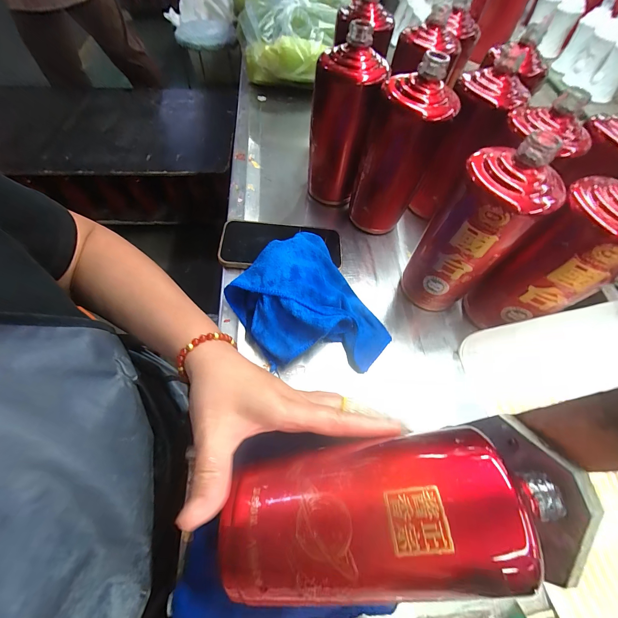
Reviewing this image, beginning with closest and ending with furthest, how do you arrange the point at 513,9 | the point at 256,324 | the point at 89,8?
the point at 256,324, the point at 513,9, the point at 89,8

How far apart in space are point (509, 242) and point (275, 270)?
0.721 feet

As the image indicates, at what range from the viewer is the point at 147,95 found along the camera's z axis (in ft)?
3.616

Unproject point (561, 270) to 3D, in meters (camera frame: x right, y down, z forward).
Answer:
(0.219, -0.033, 0.251)

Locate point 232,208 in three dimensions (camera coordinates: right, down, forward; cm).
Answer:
(-11.1, -14.7, 42.2)

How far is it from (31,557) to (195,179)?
39.17 inches

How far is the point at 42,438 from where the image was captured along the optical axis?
0.165 m

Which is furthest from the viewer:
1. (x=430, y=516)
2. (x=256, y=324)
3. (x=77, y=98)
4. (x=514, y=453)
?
(x=77, y=98)

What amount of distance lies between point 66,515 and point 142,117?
1360 mm

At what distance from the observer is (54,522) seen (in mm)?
171

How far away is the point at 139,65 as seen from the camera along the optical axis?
104.3cm

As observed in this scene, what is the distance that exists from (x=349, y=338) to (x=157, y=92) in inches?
50.59

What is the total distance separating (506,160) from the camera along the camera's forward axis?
0.238m

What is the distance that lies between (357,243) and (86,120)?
4.068 feet

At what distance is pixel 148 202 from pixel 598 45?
121.6 centimetres

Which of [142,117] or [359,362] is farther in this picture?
[142,117]

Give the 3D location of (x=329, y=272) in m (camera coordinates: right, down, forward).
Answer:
(0.025, -0.045, 0.353)

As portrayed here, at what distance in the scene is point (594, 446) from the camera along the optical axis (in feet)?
0.534

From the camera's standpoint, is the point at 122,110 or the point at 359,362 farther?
the point at 122,110

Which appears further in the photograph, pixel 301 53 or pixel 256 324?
pixel 301 53

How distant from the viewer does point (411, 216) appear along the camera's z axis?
44.7 centimetres

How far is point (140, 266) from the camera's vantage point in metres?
0.297

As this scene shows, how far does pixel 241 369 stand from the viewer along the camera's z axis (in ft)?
0.736
